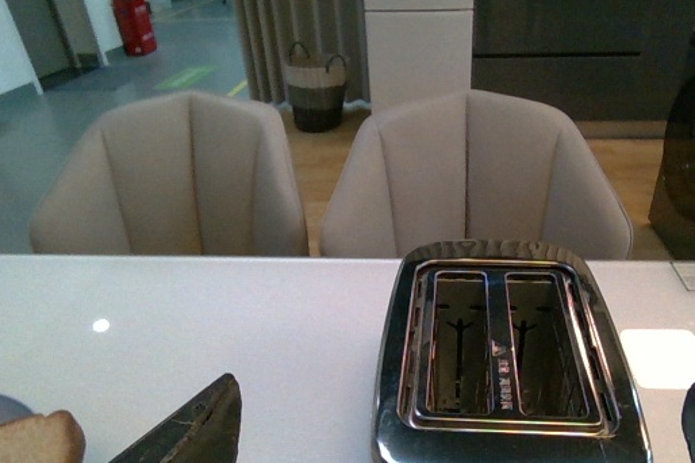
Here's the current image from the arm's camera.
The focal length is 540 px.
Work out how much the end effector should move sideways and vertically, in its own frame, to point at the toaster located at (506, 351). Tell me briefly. The gripper should go 4.7 centimetres right and 13.8 centimetres down.
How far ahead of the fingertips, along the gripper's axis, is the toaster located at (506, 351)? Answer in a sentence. In the pointing direction, the distance still to close between the jaws and the toaster located at (506, 351) is 19.1 centimetres.
